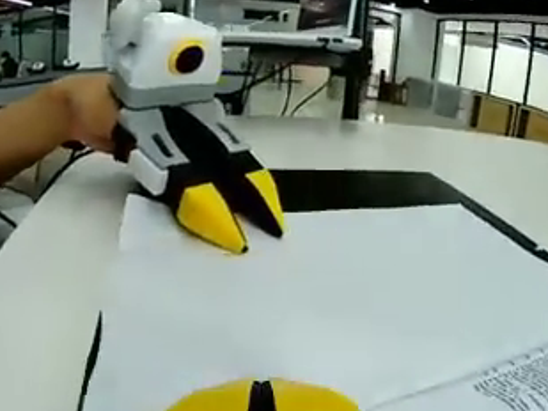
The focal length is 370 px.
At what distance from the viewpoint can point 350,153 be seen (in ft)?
1.59

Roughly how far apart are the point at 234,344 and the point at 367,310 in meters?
0.07

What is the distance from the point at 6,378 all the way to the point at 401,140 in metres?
0.62

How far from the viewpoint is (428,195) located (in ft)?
1.16

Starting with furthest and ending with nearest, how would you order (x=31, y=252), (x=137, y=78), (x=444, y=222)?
(x=444, y=222), (x=137, y=78), (x=31, y=252)

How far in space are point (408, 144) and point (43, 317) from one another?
0.56m

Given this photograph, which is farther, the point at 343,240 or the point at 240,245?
the point at 343,240

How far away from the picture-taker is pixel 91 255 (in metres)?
0.21

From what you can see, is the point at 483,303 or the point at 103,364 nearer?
the point at 103,364

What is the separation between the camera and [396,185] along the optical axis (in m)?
0.37

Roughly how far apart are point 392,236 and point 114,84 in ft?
0.78

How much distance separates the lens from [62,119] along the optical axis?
0.29 m

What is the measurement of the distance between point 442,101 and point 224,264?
6298mm

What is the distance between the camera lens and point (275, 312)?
173mm

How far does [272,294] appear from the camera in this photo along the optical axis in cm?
18.7

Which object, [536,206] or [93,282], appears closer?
[93,282]

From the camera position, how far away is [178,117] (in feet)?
0.89

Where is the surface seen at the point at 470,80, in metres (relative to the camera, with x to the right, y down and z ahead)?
(3.399, -2.176, 5.535)

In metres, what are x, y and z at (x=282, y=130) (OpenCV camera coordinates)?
(0.015, -0.121, 0.590)

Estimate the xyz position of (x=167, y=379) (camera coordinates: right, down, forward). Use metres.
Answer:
(-0.040, 0.066, 0.126)

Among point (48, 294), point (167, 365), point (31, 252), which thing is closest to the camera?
point (167, 365)

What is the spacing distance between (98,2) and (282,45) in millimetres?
6394

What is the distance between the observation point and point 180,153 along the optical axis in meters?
0.25
